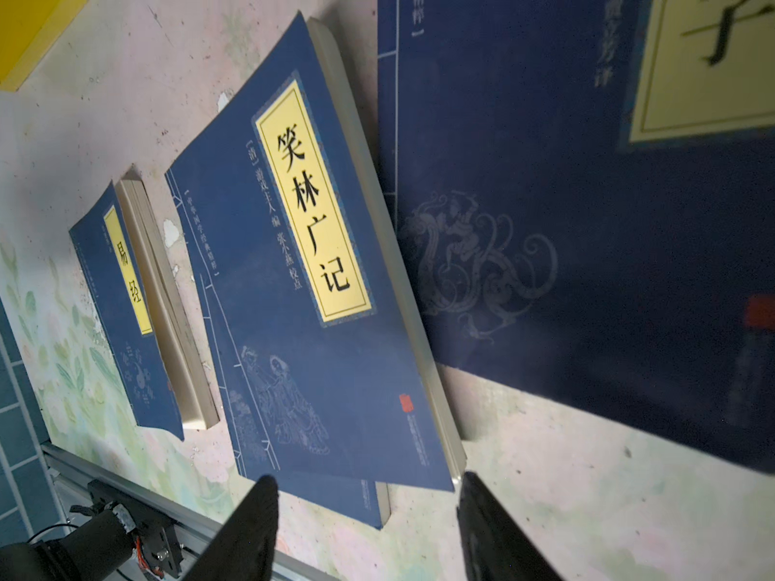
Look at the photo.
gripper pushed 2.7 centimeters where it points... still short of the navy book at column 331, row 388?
Yes.
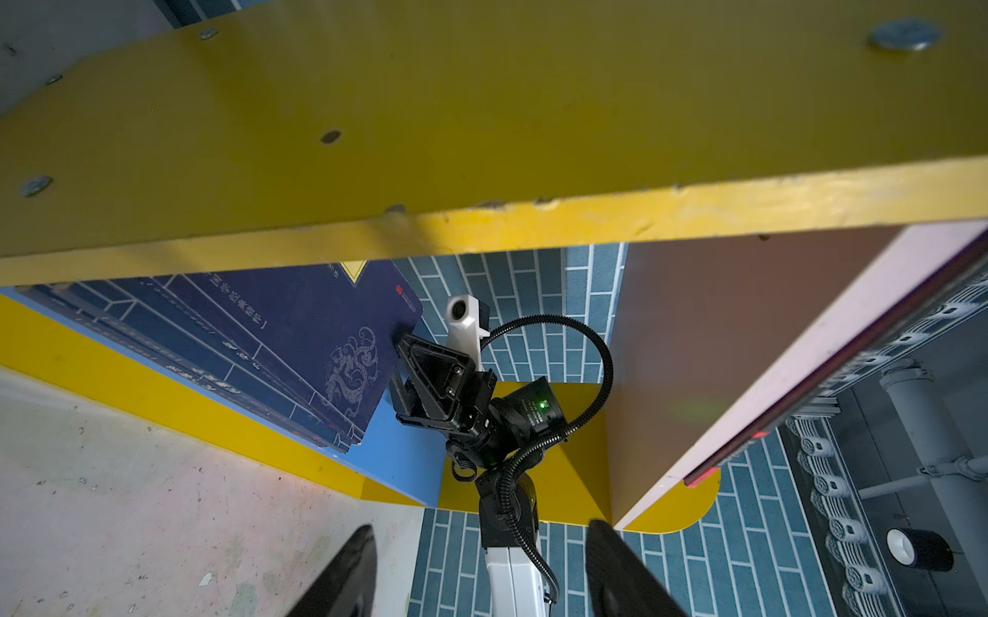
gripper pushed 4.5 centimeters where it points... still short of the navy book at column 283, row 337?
Yes.
